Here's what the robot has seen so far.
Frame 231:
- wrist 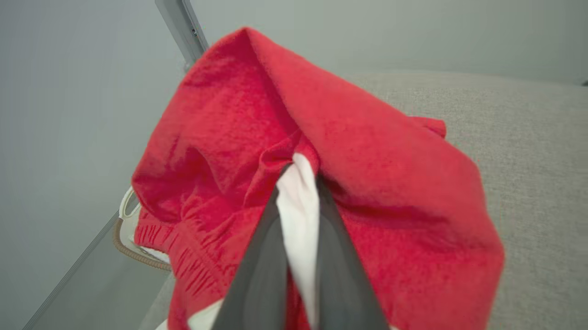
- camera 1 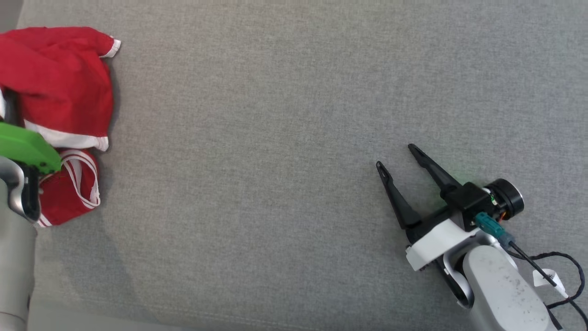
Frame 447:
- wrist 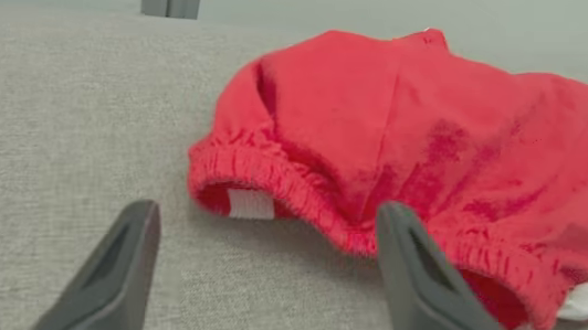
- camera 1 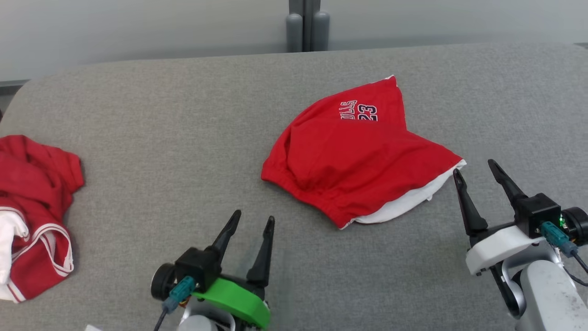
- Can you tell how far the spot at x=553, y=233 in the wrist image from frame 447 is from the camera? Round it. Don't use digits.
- Twenty centimetres.
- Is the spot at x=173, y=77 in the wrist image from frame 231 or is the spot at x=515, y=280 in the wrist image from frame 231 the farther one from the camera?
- The spot at x=173, y=77 in the wrist image from frame 231.
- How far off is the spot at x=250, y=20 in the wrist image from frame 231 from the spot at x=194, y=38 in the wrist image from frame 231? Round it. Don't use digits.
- Twenty centimetres.
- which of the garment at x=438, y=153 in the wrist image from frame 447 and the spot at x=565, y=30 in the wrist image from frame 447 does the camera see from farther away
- The spot at x=565, y=30 in the wrist image from frame 447.
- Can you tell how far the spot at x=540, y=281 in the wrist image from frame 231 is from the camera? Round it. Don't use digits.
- Thirteen centimetres.
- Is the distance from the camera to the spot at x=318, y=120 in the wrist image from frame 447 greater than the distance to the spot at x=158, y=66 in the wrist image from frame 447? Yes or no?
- No.
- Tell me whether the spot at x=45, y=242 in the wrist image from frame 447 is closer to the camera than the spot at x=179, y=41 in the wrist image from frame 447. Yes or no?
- Yes.
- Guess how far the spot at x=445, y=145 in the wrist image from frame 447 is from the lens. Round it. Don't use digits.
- Twenty-two centimetres.
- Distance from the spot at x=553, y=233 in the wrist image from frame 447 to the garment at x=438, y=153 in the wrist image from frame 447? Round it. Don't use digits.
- Five centimetres.
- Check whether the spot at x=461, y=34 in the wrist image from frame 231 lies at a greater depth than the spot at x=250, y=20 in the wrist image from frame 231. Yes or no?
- No.
